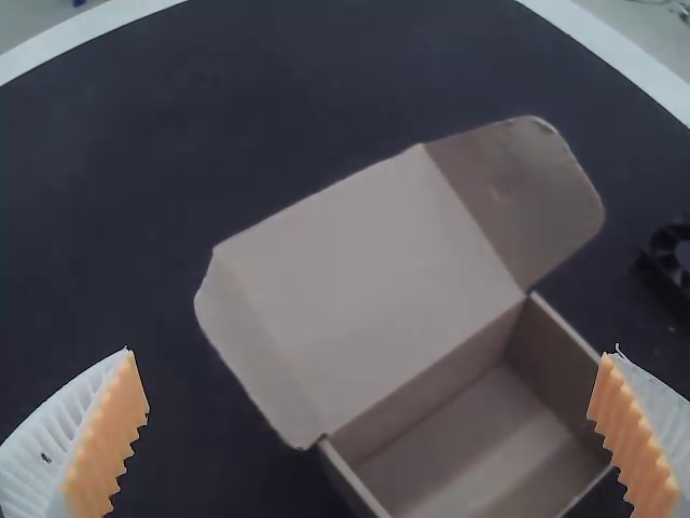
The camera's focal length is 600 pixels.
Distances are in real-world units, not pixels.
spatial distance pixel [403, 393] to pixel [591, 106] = 0.501m
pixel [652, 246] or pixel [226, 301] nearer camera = pixel [226, 301]
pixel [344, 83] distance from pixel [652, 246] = 0.406m
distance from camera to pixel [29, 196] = 0.577m
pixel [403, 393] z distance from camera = 0.360m
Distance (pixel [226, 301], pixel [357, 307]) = 0.087m
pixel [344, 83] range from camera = 0.691m
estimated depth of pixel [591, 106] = 0.683m
